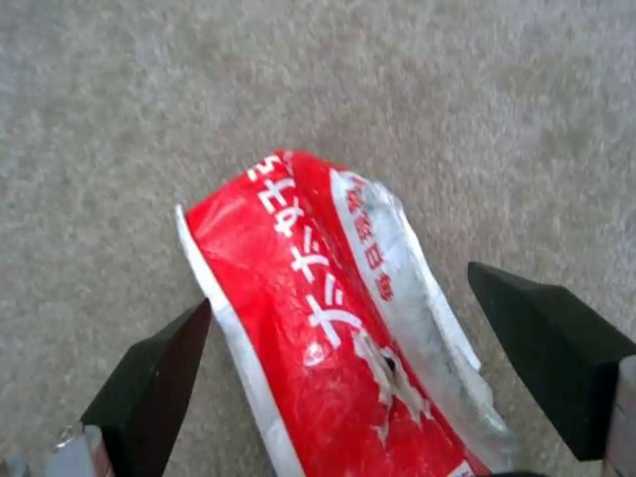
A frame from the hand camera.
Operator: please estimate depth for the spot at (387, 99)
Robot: About 17.3 centimeters from the camera.
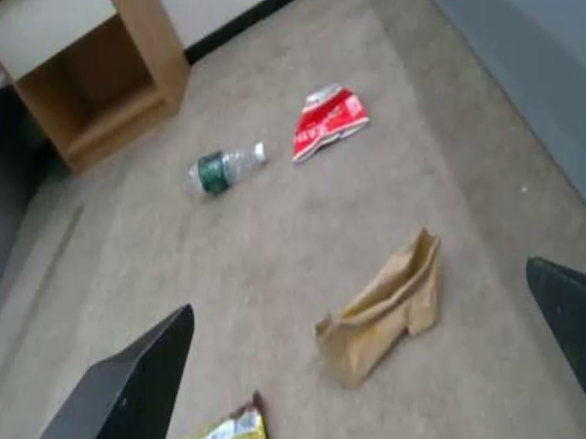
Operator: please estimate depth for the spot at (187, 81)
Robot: About 153.7 centimeters from the camera.
